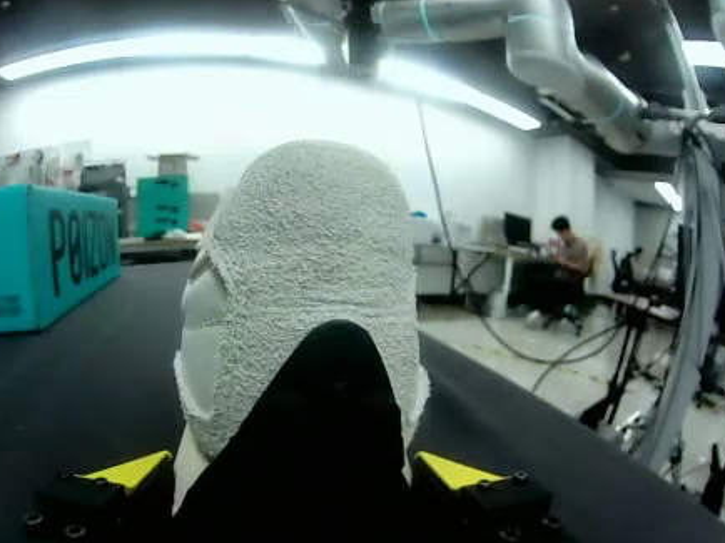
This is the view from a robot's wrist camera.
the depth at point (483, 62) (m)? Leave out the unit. 3.34
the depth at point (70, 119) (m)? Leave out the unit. 2.18
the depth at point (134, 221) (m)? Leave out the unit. 2.41
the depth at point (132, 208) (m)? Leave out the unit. 2.40
